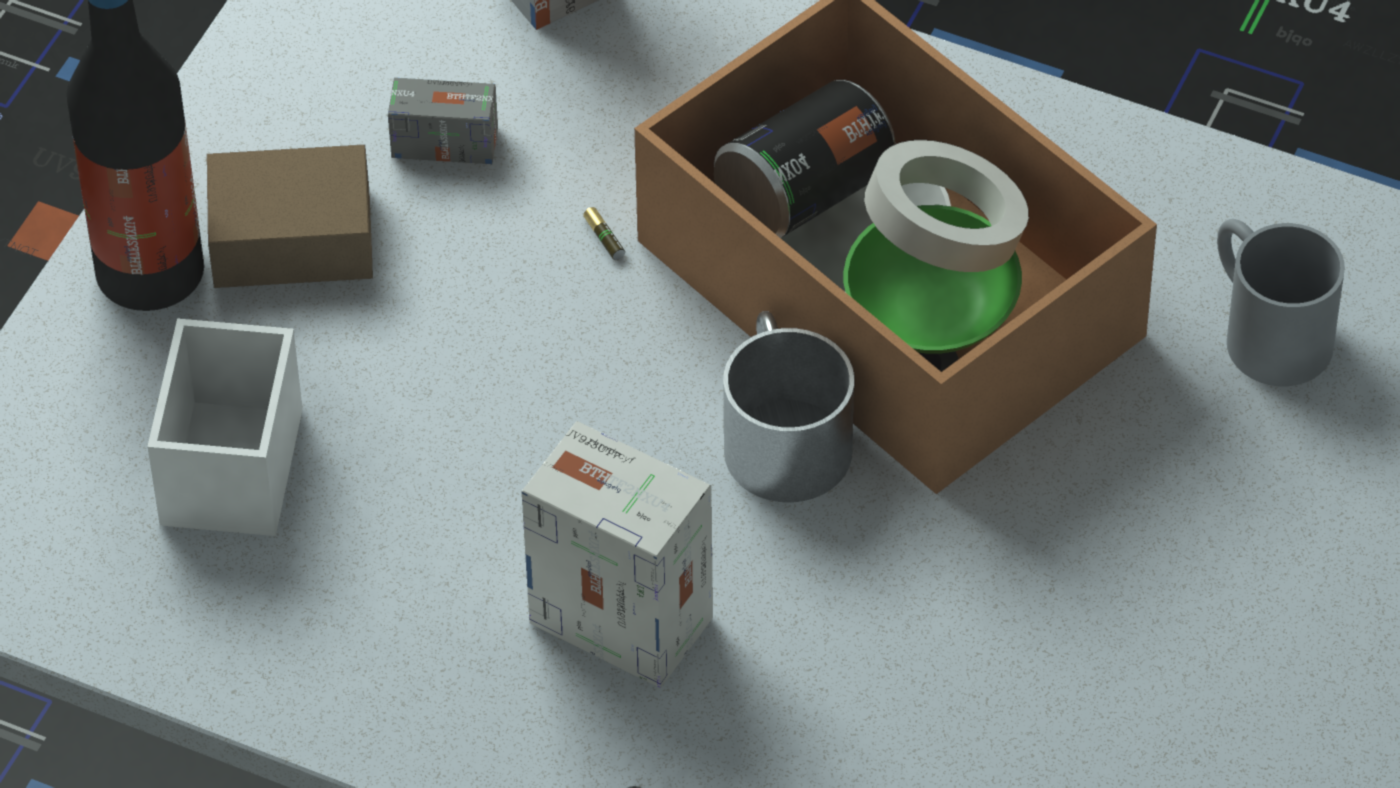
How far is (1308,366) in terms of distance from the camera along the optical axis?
3.500 m

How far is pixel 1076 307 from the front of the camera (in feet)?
11.270

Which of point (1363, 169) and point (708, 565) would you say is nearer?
point (708, 565)

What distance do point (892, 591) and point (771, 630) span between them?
0.282ft

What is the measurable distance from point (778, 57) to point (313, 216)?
33.9 centimetres

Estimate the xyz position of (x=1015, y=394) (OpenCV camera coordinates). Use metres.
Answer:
(0.211, 0.000, 3.450)

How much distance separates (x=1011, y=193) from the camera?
349.3cm

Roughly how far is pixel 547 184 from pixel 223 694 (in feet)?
1.571

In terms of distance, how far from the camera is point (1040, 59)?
488.6cm

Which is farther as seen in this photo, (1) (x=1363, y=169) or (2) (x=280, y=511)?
(1) (x=1363, y=169)

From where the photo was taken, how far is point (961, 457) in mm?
3450

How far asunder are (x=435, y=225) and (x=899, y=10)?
4.577 ft

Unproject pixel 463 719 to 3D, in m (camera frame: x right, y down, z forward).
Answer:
(-0.153, 0.211, 3.349)

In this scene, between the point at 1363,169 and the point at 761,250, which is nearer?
the point at 761,250

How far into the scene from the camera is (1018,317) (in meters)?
3.397

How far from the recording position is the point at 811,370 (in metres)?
3.472

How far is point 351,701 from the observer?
3.358 m
